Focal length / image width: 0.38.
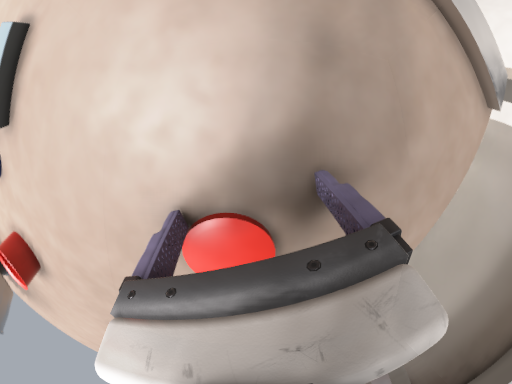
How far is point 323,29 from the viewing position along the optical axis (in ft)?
0.321

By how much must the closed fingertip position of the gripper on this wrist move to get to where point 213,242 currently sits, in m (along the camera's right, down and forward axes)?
(-0.029, 0.035, 0.007)

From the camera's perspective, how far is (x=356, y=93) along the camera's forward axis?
0.120 meters

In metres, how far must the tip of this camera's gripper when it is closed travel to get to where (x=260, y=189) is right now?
0.014

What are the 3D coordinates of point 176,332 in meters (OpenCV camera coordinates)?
(-0.023, 0.041, 0.043)

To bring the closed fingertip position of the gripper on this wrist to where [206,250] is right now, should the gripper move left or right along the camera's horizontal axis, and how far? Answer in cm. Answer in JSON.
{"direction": "left", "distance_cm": 3.7}

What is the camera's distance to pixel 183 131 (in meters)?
0.127

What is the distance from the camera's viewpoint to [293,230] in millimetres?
171

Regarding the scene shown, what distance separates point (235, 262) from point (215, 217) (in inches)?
1.99

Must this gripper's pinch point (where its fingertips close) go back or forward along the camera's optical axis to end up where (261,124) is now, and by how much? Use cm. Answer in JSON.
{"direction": "back", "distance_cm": 2.4}

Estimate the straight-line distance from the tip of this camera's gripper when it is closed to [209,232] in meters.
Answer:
0.040

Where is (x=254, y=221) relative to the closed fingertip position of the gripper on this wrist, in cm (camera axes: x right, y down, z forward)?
(0.5, 1.7, 0.7)

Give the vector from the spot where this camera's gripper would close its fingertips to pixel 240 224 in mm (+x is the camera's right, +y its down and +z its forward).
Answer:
(-6, 18, 1)

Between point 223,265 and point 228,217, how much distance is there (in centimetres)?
5.4

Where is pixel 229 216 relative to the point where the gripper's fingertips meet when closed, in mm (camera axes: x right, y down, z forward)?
(-15, 12, 1)

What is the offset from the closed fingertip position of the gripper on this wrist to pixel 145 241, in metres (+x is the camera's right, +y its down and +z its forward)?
(-0.103, 0.041, 0.016)

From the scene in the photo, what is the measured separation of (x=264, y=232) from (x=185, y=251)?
7.4 cm

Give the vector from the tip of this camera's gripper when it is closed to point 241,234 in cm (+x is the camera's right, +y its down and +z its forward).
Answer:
(-0.5, 2.7, 0.4)

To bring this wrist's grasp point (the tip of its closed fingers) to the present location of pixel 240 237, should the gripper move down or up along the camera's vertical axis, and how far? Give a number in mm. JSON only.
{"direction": "down", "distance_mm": 30}

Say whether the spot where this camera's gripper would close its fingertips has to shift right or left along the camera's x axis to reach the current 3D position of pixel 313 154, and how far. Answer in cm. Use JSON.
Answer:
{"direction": "right", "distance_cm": 5.0}
